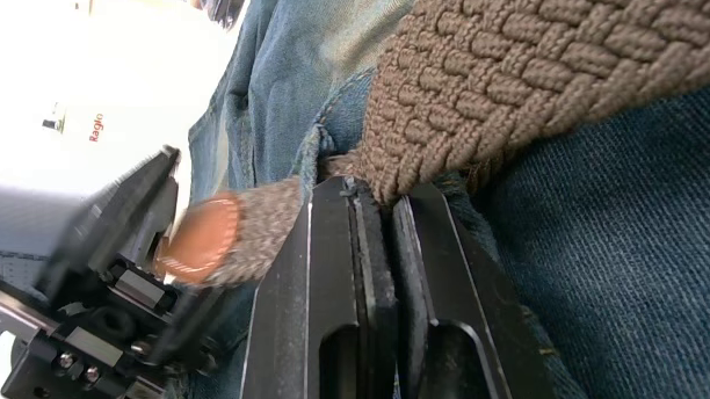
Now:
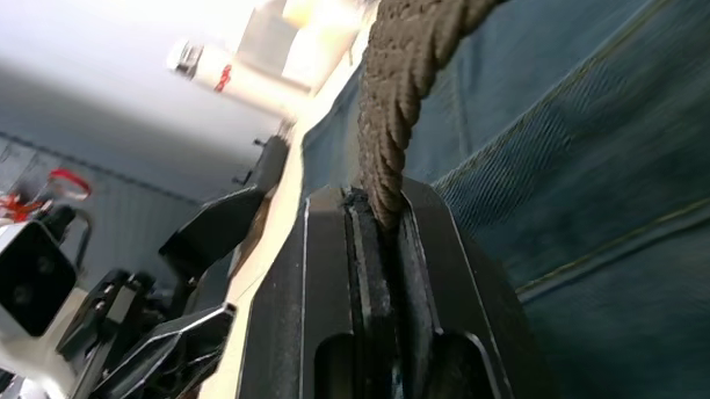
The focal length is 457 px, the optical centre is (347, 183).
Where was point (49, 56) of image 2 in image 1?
out of view
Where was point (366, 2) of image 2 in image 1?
[225, 33]
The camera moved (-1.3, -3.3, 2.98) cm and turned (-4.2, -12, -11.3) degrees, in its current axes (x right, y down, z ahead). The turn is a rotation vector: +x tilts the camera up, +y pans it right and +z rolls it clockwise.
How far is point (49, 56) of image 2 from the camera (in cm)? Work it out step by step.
Match in image 1: out of view, so can't triangulate
Estimated depth ≈ 91.9 cm
